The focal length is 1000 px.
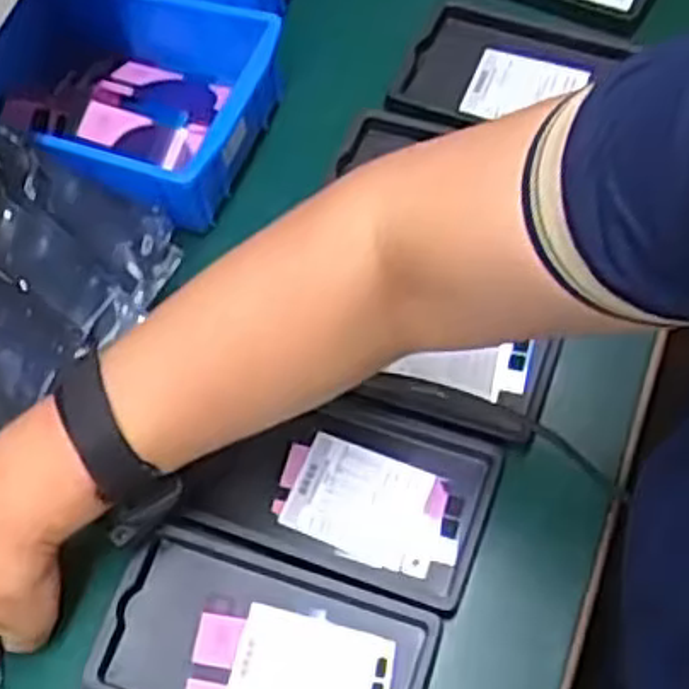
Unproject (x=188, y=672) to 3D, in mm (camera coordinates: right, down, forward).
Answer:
(-78, 165, 488)

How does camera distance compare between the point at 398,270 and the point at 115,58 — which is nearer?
the point at 398,270

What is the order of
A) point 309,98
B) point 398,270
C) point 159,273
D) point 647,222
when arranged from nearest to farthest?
point 647,222 < point 398,270 < point 159,273 < point 309,98

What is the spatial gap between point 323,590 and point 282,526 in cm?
4.0

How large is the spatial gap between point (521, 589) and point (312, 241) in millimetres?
209

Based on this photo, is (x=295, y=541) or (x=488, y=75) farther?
(x=488, y=75)

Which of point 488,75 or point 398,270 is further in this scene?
point 488,75

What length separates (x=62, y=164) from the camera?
1.898ft

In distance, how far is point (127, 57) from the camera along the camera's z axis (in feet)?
2.228

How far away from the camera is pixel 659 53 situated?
1.115ft

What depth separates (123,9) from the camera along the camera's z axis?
2.118ft

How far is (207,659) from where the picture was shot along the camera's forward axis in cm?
49.1

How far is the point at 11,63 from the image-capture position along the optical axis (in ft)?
2.243

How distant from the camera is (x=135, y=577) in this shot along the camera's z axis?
499 mm

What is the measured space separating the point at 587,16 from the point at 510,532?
0.350m

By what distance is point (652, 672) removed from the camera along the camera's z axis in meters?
0.360

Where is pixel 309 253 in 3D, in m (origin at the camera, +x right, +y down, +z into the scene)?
(-0.015, -0.038, 0.423)

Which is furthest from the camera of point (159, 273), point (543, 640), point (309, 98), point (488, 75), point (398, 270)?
point (309, 98)

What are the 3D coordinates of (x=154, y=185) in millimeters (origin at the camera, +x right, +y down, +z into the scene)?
(-111, -93, 577)

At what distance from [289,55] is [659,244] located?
69.5cm

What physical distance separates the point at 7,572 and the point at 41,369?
0.441 ft

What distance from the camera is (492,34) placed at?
66.5cm

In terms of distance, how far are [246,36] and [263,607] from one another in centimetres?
35.0
